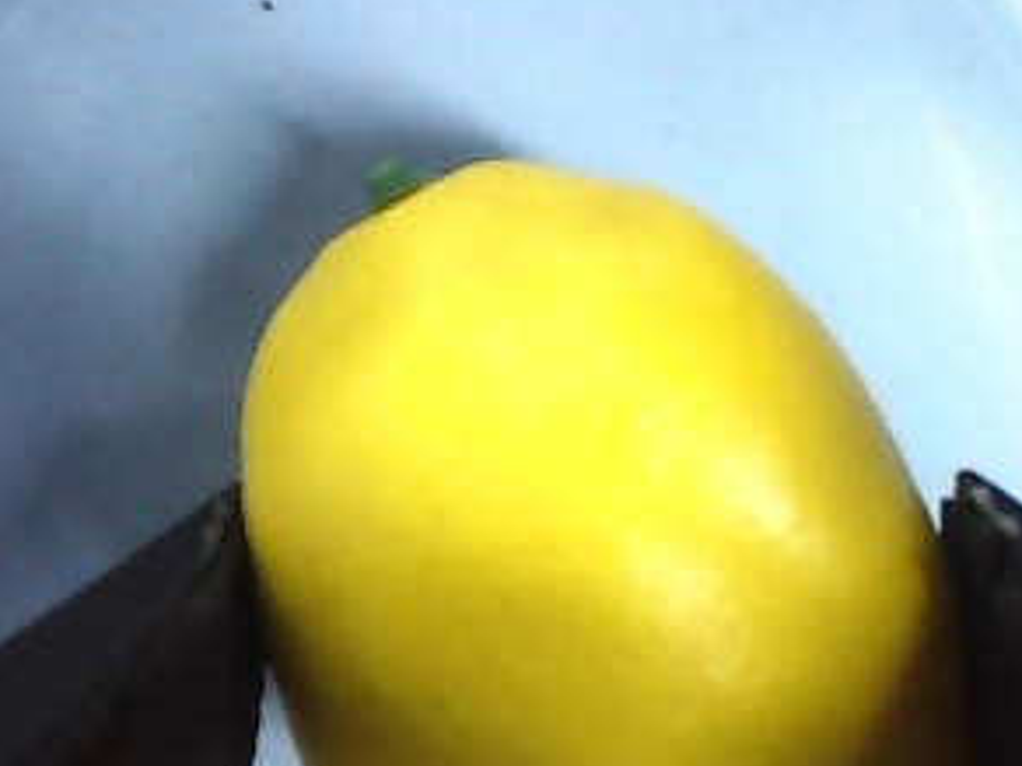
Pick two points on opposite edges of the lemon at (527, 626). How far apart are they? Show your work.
True span ≈ 5.1 cm
Edges: (278, 678), (933, 544)
Span in pixels = sqrt((933 - 278)^2 + (678 - 544)^2) = 669 px
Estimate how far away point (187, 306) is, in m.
0.188
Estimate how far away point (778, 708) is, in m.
0.108
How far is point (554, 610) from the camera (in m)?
0.108
